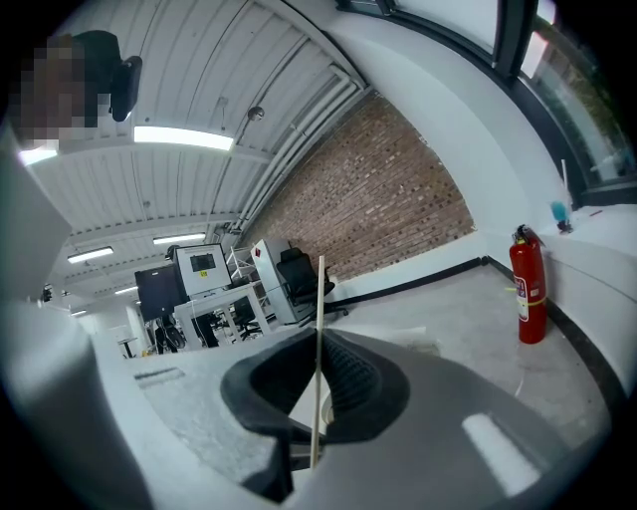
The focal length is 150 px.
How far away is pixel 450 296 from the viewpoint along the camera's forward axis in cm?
102.0

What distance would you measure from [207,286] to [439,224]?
2.365m

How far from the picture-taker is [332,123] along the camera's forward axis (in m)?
1.883

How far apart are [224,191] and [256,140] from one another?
134.1 centimetres

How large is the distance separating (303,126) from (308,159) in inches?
24.70

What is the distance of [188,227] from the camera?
3.103 m

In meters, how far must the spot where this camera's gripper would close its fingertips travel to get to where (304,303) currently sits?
1.722

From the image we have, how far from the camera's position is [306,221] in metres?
2.612

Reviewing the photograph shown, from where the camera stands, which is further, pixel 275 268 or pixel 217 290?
pixel 275 268

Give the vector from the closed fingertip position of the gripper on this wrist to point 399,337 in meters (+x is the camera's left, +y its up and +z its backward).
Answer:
(-0.215, -0.165, -0.229)

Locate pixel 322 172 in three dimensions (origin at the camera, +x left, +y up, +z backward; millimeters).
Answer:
(-49, 1284, -2202)

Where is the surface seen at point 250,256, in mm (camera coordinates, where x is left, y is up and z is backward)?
(2031, -77, -4142)

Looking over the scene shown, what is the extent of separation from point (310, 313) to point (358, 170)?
2.344 meters

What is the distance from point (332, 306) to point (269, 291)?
3.833ft

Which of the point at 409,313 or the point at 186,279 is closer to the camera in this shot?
the point at 186,279

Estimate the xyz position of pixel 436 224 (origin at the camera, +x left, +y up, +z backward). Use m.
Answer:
(-1.297, 0.326, -1.408)

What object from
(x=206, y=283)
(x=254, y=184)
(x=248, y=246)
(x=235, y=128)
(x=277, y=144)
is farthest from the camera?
(x=248, y=246)

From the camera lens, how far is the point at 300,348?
0.089 m

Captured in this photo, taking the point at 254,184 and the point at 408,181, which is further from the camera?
the point at 254,184

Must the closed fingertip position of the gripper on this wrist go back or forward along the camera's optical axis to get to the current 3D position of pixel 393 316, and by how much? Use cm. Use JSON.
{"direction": "forward", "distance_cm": 115.3}

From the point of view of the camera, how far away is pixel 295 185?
8.591 feet

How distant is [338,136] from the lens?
190.4 centimetres

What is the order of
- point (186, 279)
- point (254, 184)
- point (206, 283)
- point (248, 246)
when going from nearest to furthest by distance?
point (186, 279)
point (206, 283)
point (254, 184)
point (248, 246)

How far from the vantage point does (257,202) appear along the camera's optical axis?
3044mm

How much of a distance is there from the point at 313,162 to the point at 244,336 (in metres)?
3.304

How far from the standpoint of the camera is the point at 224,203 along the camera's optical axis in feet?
10.174

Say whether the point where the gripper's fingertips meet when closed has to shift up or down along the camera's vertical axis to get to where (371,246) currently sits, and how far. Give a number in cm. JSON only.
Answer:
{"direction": "up", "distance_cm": 15.2}
